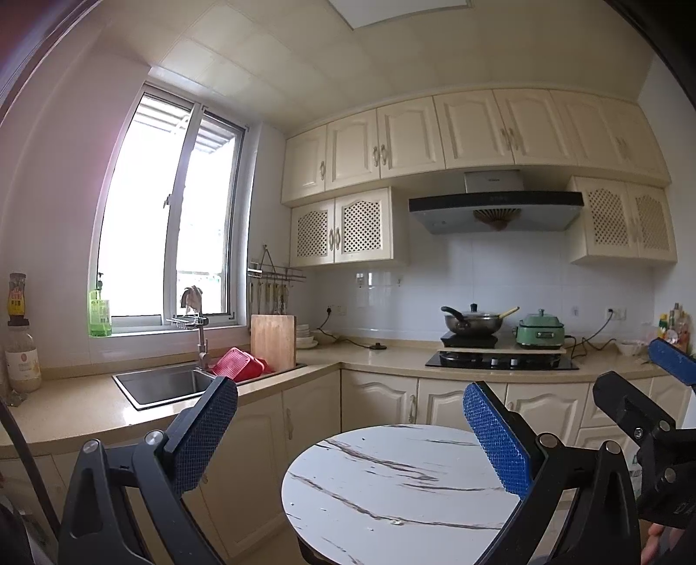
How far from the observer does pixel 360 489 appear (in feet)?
1.47

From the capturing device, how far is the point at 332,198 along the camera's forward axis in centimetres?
163.5

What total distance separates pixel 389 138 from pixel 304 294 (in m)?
1.15

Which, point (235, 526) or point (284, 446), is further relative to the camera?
point (284, 446)

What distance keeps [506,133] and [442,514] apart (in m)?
1.47

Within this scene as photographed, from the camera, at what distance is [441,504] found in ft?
1.24

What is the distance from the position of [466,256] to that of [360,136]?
3.132 feet

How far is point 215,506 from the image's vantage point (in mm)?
639

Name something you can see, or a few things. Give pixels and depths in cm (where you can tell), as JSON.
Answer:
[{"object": "pan", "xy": [471, 324], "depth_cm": 115.8}, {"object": "L-shaped beige kitchen counter", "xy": [383, 358]}, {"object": "round white marble-pattern table", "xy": [391, 491], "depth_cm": 44.0}, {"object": "green cooker", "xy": [542, 332], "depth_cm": 94.4}, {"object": "red basket", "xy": [239, 365], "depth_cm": 104.5}, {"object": "sink", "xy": [165, 384], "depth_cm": 87.0}]

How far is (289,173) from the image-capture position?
65.62 inches

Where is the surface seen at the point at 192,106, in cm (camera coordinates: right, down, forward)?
(-91.6, -119.2, 111.5)

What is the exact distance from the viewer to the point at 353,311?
1.89m

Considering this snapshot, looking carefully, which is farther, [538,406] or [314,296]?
[314,296]

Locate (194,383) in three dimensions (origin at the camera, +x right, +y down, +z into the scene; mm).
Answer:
(-637, 317, 1002)

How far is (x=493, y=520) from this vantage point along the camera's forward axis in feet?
0.99

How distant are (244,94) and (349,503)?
74.27 inches

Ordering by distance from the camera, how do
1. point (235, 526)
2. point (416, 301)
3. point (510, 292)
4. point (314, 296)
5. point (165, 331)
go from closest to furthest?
point (235, 526) → point (165, 331) → point (510, 292) → point (416, 301) → point (314, 296)

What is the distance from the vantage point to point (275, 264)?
5.469 ft
